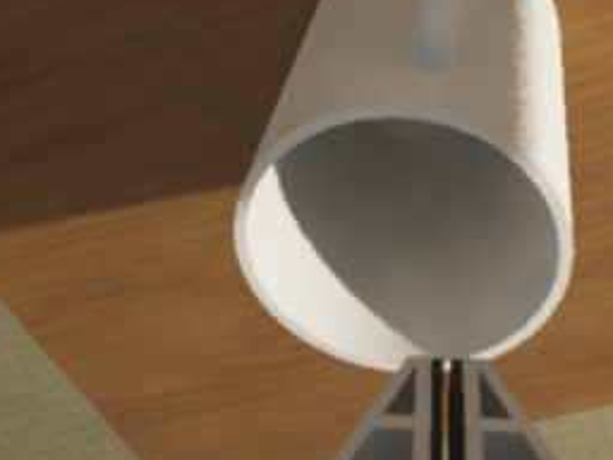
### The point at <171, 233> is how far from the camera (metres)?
0.40 metres

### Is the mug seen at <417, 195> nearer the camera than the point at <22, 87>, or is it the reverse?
the mug seen at <417, 195>

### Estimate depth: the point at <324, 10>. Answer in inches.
11 inches

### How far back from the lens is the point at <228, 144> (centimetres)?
36 centimetres

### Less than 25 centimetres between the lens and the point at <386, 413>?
yes

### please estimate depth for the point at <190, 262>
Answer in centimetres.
40 centimetres

